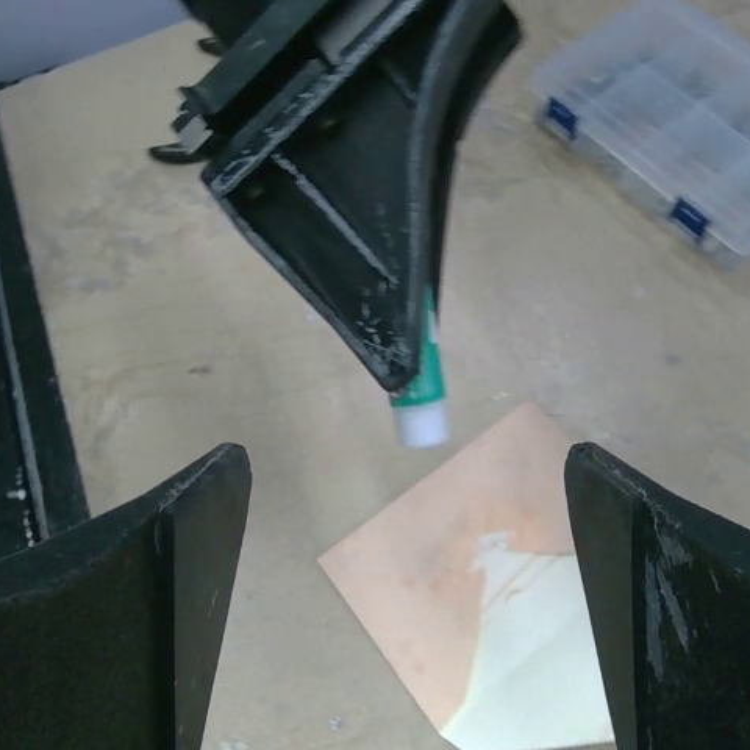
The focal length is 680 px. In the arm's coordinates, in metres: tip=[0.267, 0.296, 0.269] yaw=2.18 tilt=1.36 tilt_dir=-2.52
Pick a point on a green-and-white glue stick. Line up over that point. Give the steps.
Green-and-white glue stick: pixel (419, 405)
Going straight down, the gripper lands at: (447, 675)
Error right in the picture ≈ -0.001 m
Error up in the picture ≈ 0.056 m
Picture right, in the arm's axes = (cos(yaw), sin(yaw)) = (cos(2.18), sin(2.18)) = (-0.572, 0.820)
Picture up, in the arm's axes = (-sin(yaw), cos(yaw)) = (-0.820, -0.572)
Move = error right × picture right + error up × picture up = -0.001 × (-0.572, 0.820) + 0.056 × (-0.820, -0.572) = (-0.045, -0.033) m
Target = tip + move = (0.267, 0.296) + (-0.045, -0.033) = (0.222, 0.263) m
Length of the move = √((-0.045)² + (-0.033)²) = 0.056 m
Lined up before the move (within 0.02 m)? 0.056 ≥ 0.02, so no
